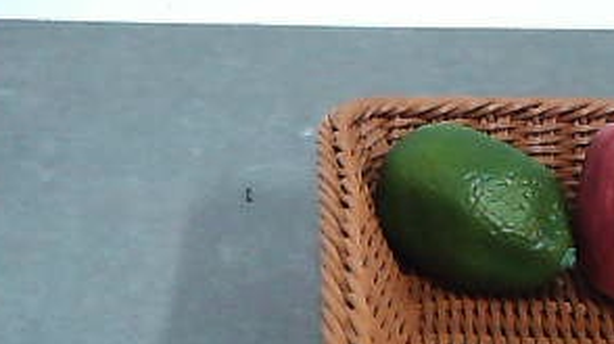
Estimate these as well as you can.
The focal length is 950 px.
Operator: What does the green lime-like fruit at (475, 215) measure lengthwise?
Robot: 8 centimeters
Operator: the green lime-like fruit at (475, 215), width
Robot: 6 centimeters
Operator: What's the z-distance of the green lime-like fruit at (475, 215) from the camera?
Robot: 35 centimeters
